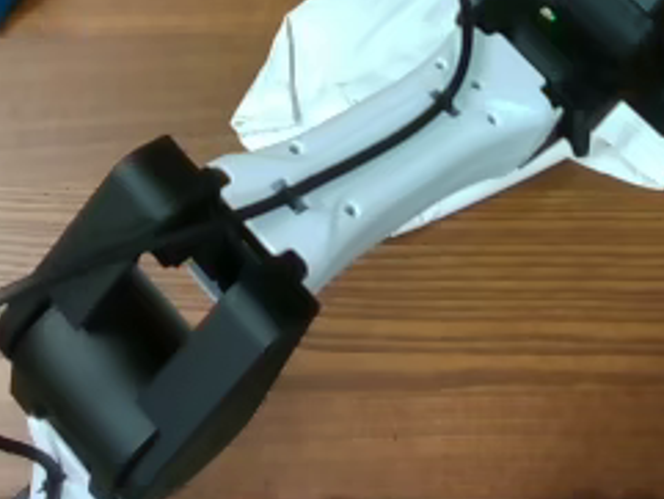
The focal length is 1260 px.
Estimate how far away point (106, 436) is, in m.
0.47
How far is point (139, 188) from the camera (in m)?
0.46
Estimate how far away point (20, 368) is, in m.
0.49
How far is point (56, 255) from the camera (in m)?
0.47
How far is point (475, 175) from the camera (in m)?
0.57
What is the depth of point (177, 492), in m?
0.51
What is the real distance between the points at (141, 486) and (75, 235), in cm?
9.6
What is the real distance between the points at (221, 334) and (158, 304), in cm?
6.7
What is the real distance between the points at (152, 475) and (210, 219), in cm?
9.6
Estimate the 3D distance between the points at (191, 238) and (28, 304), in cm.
6.6
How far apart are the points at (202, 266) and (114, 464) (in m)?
0.08
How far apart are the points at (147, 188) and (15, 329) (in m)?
0.09
